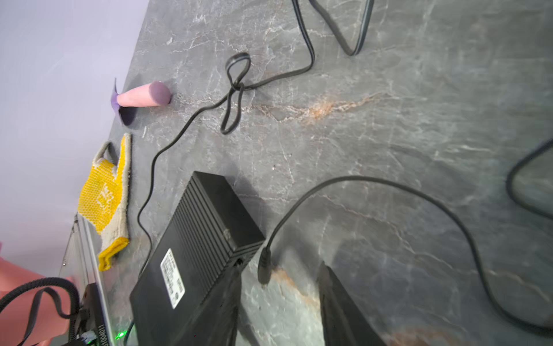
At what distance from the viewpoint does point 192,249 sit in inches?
5.37

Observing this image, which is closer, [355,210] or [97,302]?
[355,210]

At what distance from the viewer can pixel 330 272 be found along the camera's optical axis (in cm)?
8.6

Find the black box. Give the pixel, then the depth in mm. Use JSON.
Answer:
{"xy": [203, 239], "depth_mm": 130}

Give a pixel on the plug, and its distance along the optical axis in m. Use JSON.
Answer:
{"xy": [265, 266], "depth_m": 0.127}

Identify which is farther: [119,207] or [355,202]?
[119,207]

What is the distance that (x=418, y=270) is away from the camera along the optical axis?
0.274ft

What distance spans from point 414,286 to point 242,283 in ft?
0.346

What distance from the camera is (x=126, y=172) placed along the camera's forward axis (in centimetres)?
28.7

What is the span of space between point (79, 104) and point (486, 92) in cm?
56.4

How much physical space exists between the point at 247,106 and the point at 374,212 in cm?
11.8

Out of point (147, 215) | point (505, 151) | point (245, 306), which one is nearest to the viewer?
point (505, 151)

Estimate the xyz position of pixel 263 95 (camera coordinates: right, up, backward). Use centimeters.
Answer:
(-1.2, 5.1, -15.1)

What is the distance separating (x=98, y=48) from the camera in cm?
36.3

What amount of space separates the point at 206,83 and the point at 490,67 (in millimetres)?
207

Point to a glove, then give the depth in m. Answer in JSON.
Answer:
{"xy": [105, 197], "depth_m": 0.312}

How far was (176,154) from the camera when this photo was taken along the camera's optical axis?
0.716 feet

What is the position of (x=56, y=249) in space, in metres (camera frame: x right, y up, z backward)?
(-0.522, -0.183, -0.454)

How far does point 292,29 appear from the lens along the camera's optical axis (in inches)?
5.60

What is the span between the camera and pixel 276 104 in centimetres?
14.2
